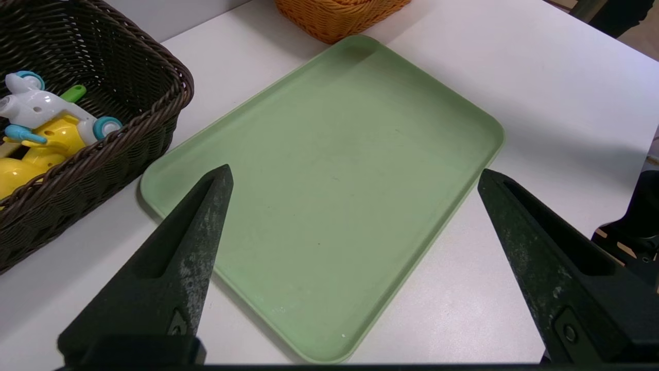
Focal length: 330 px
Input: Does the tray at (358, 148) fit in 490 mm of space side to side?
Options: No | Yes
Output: Yes
